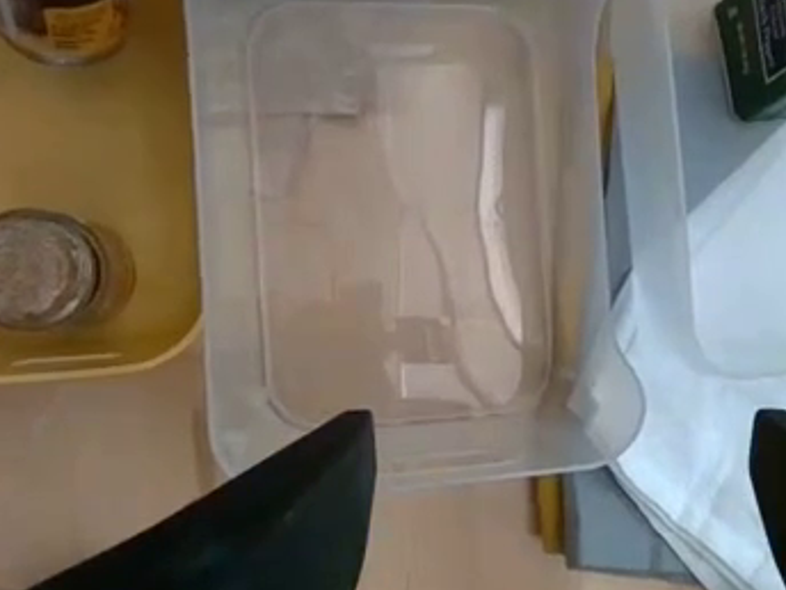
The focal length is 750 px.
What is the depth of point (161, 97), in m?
0.291
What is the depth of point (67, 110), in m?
0.284
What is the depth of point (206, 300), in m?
0.222
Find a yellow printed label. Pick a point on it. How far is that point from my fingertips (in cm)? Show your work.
Where the fingertips would meet: at (574, 451), depth ≈ 10.9 cm
Yellow printed label: at (83, 28), depth ≈ 23.8 cm
Forward = object depth - fingertip depth = 23.8 - 10.9 = 12.9 cm
Right of the fingertips ≈ -14.6 cm
Down from the fingertips ≈ -11.4 cm
Total distance = sqrt(forward^2 + right^2 + down^2) = sqrt(12.9^2 + (-14.6)^2 + (-11.4)^2) = 22.6 cm
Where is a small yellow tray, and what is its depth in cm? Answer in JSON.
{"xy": [12, 131], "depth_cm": 28.0}
